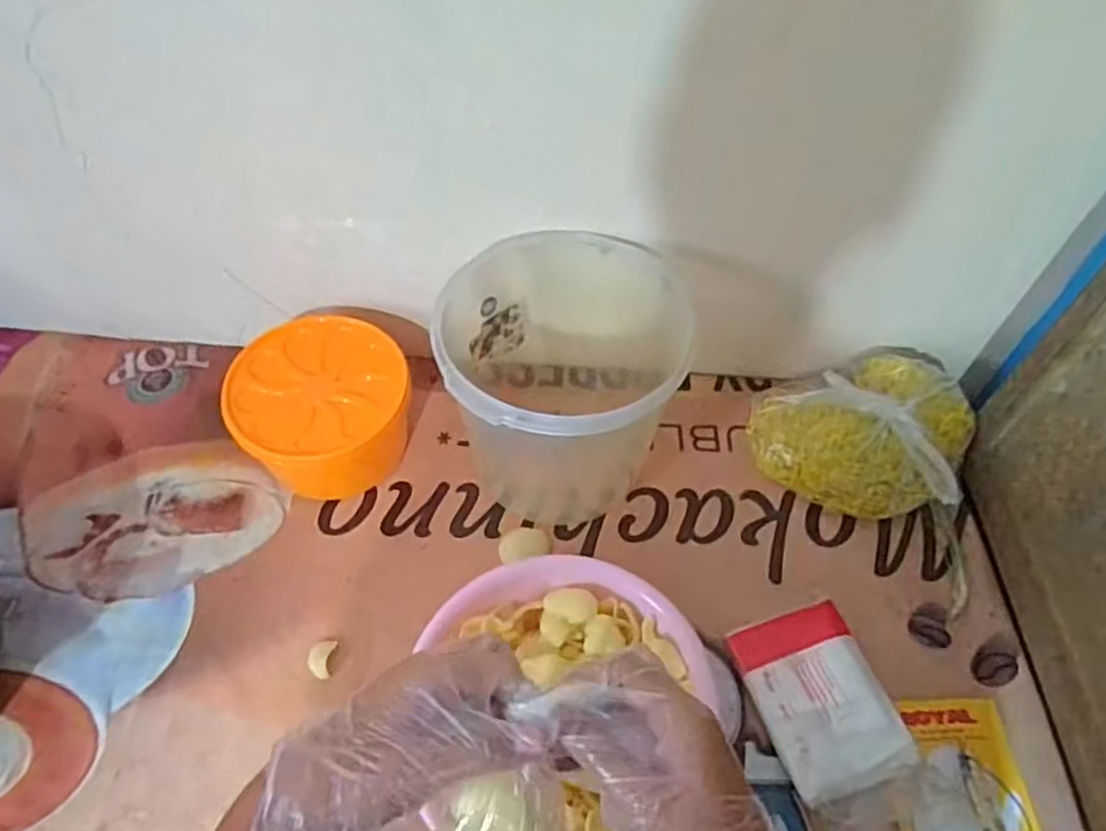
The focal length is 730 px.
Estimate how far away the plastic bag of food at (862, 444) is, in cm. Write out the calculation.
Opposite edges: (747, 434), (974, 434)
Physical size ≈ 26.5 cm
Size in the image = 974 − 747 = 227 px
Distance from the camera = focal length × physical size / size in the image = 730 × 26.5 / 227 = 85.2 cm
